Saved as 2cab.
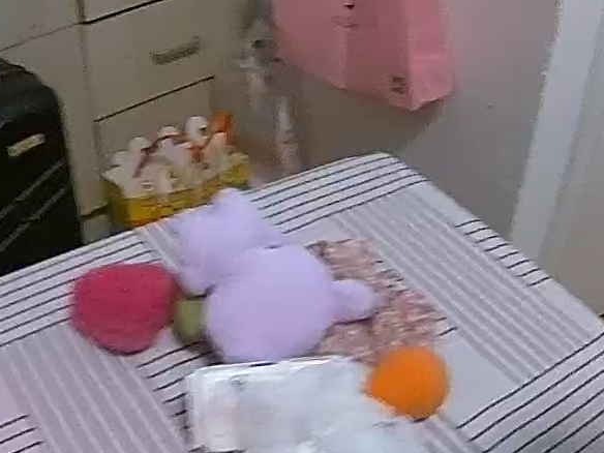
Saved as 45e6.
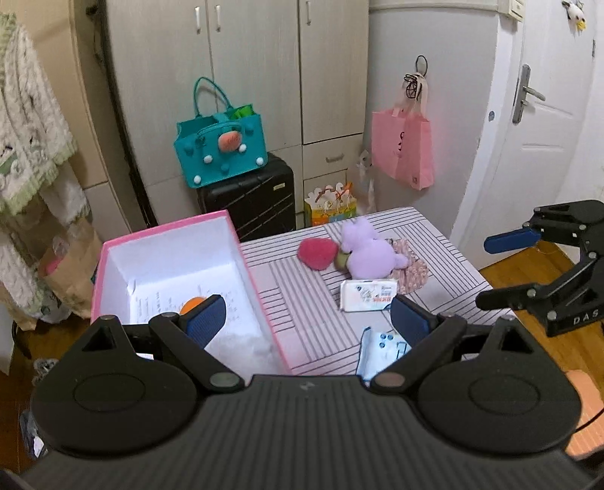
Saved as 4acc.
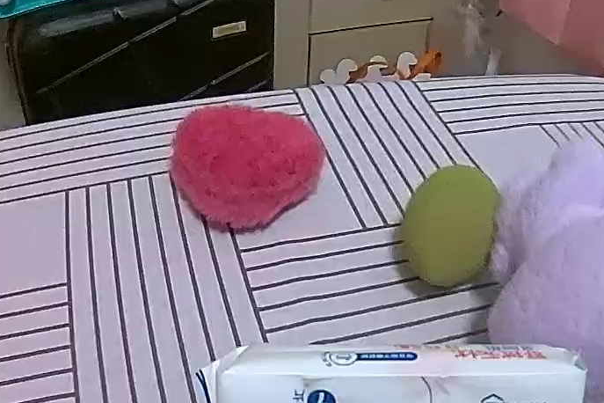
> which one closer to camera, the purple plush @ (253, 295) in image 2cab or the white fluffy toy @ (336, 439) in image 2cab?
Comparing the purple plush @ (253, 295) in image 2cab and the white fluffy toy @ (336, 439) in image 2cab, the smaller distance from the camera belongs to the white fluffy toy.
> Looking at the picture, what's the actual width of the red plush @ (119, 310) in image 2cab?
The width of the red plush @ (119, 310) in image 2cab is 6.3 cm.
